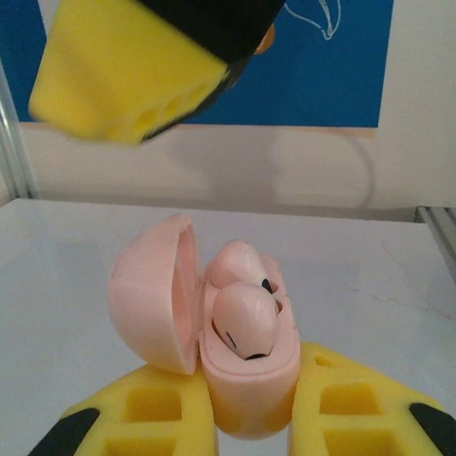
Prompt: For a robot that picked up the earbud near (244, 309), which way would it carry it to reach the pale pink oval charging case near (160, 294), left or right in the frame?
Response: left

Prompt: Is the earbud slimmer than 0.03 meters?
Response: yes

